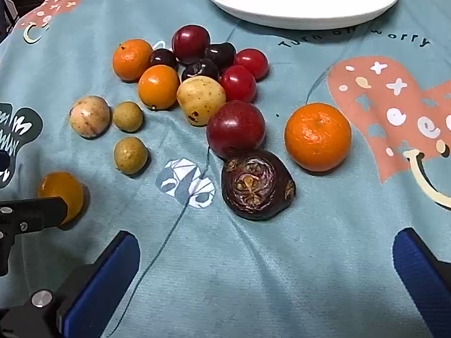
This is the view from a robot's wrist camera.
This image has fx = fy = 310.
<question>Before I do anything, I need to know how wide the small orange fruit near (317,136) is.</question>
<answer>4.4 centimetres.</answer>
<question>how far away is the dark purple fruit near (201,68) from the small orange fruit near (317,136)</question>
<answer>11.9 centimetres.</answer>
<question>The dark purple fruit near (201,68) vs the small orange fruit near (317,136), which is nearer the lens?</question>
<answer>The small orange fruit.</answer>
<question>Planning a pinch grasp: is the dark brown fruit near (259,187) narrower than the 7.2 centimetres finger gap?</question>
<answer>Yes.</answer>
